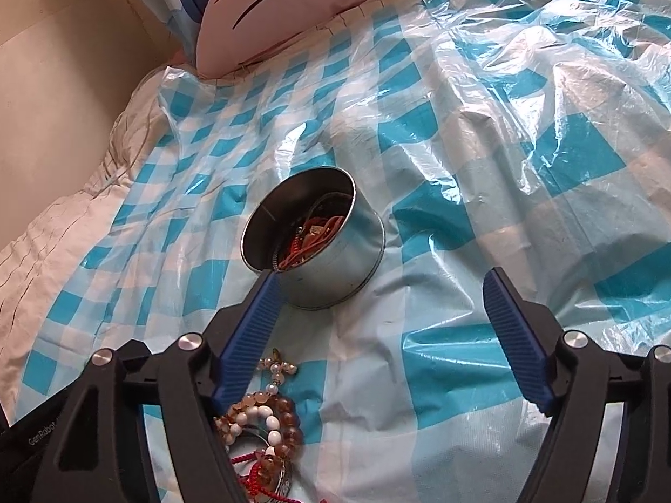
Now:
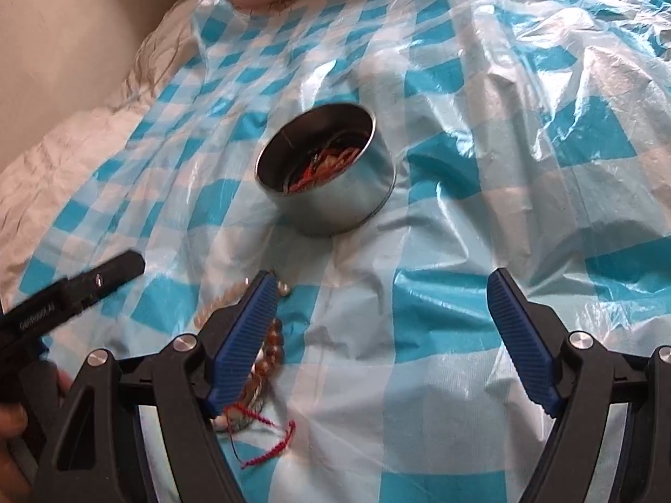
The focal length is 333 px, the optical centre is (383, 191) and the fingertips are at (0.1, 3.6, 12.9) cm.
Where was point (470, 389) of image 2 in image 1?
[501, 444]
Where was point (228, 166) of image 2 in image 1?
[214, 245]
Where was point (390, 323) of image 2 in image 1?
[405, 389]
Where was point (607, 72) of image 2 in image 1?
[579, 86]
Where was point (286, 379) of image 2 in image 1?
[309, 460]
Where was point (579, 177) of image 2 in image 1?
[572, 202]
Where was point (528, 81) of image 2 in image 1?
[502, 112]
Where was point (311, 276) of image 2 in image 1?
[316, 351]
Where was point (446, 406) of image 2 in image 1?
[479, 464]
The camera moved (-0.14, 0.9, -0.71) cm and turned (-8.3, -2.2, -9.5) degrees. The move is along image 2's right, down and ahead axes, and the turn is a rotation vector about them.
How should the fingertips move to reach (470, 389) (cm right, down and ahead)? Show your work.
Same point in image 1: (501, 444)
Lens distortion: too large to triangulate
Depth by eye ≈ 11.2 cm
Right of the camera ≈ 3.5 cm
Down from the camera ≈ 7.9 cm
From the fingertips = (right, down, depth) - fingertips = (3.5, 7.9, 11.2) - (0.1, 3.6, 12.9) = (3.4, 4.3, -1.7) cm
If I closed now, would that point be between the fingertips? no
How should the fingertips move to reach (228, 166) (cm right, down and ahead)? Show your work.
Same point in image 1: (214, 245)
Lens distortion: too large to triangulate
Depth by eye ≈ 31.9 cm
Right of the camera ≈ -16.0 cm
Down from the camera ≈ -2.6 cm
From the fingertips = (right, down, depth) - fingertips = (-16.0, -2.6, 31.9) - (0.1, 3.6, 12.9) = (-16.1, -6.2, 19.0) cm
If I closed now, would that point be between the fingertips? no
